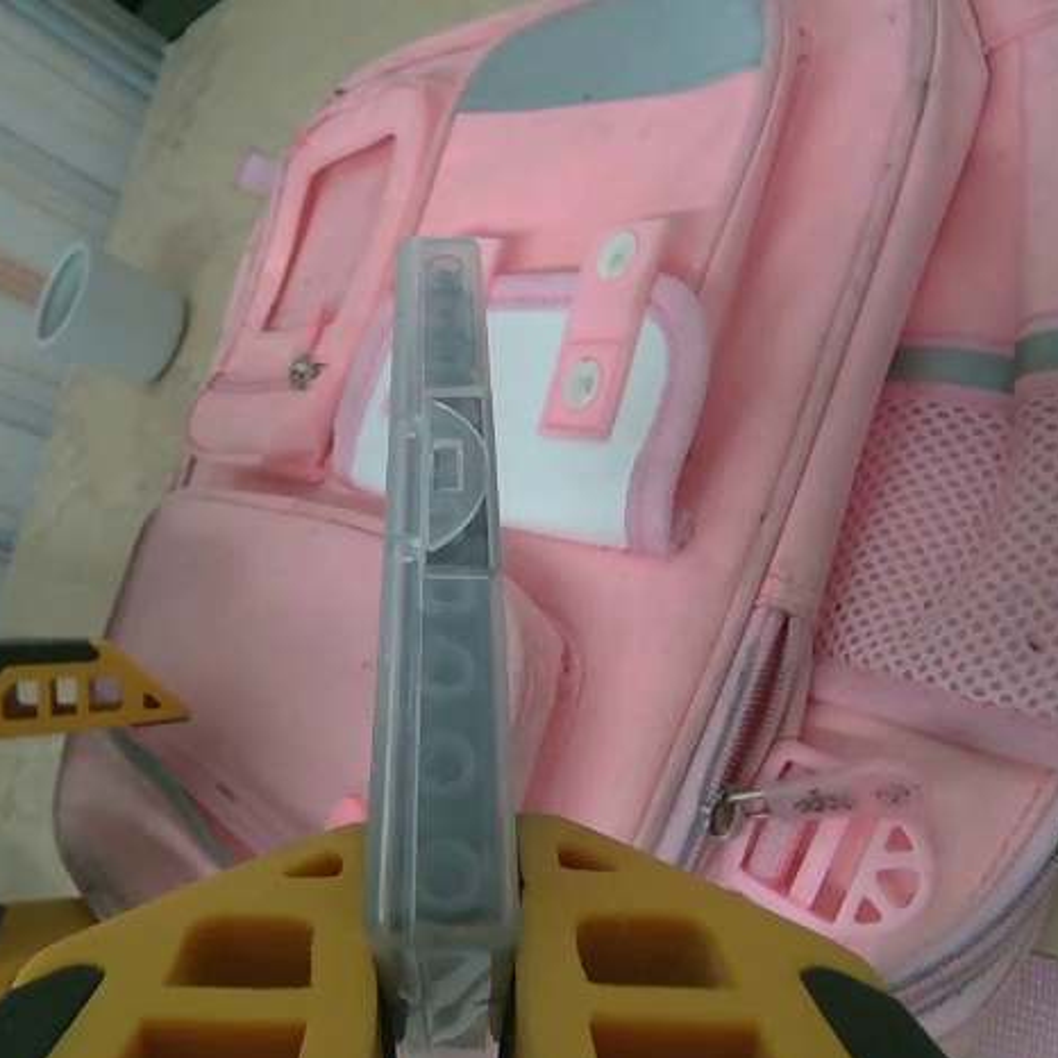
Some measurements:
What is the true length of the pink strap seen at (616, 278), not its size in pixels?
I'd guess 2.2 in.
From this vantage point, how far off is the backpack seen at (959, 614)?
It's 6.9 in away.
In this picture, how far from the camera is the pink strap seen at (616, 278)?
Its depth is about 8.7 in.
